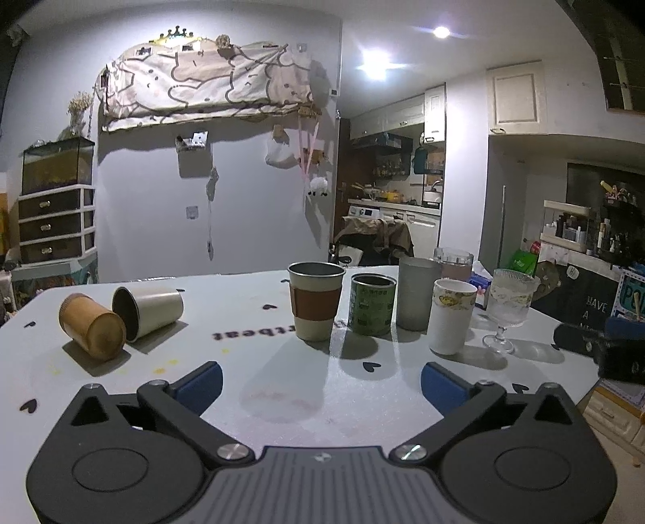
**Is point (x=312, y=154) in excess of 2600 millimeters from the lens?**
Nope

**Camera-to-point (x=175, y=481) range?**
Roughly 47 millimeters.

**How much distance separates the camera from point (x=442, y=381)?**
Its depth is about 117 millimeters.

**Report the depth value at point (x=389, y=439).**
About 253 millimeters from the camera.

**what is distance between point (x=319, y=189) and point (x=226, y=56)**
They're about 790 millimeters apart.

